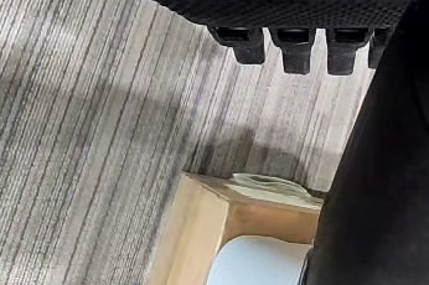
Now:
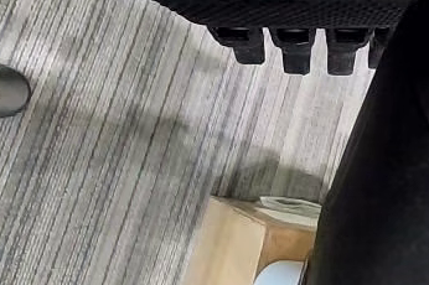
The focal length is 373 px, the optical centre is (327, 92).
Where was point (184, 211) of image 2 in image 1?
[155, 186]
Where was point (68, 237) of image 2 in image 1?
[37, 210]
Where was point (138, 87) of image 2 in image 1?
[106, 61]
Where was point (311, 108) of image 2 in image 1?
[288, 87]
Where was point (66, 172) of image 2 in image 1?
[32, 146]
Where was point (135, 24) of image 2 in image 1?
out of view
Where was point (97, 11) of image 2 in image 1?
out of view
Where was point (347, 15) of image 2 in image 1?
on the gripper
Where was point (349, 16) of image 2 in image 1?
on the gripper
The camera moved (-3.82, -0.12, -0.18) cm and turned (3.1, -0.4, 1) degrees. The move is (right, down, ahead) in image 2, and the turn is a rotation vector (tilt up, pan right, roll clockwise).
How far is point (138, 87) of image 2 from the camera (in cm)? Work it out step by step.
Match in image 1: (106, 61)
Lens distortion: small
Corrected for the turn = (106, 61) rotated by (-3.1, 0.4, -1) degrees = (110, 85)
Shift in x = 110 - 138 = -28 px
Pixels from centre = 110 - 327 = -217 px
Depth = (focal length * move right - pixels from centre * move ahead) / shift = (373 * (-3.82) - (-217) * (-0.18)) / (-28) = (-1424.86 - 39.06) / (-28) = -1463.92 / (-28) = 52.3 cm
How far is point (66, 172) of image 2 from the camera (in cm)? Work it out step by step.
Match in image 1: (32, 146)
Lens distortion: small
Corrected for the turn = (32, 146) rotated by (-3.1, 0.4, -1) degrees = (35, 172)
Shift in x = 35 - 66 = -31 px
Pixels from centre = 35 - 327 = -292 px
Depth = (focal length * move right - pixels from centre * move ahead) / shift = (373 * (-3.82) - (-292) * (-0.18)) / (-31) = (-1424.86 - 52.56) / (-31) = -1477.42 / (-31) = 47.7 cm
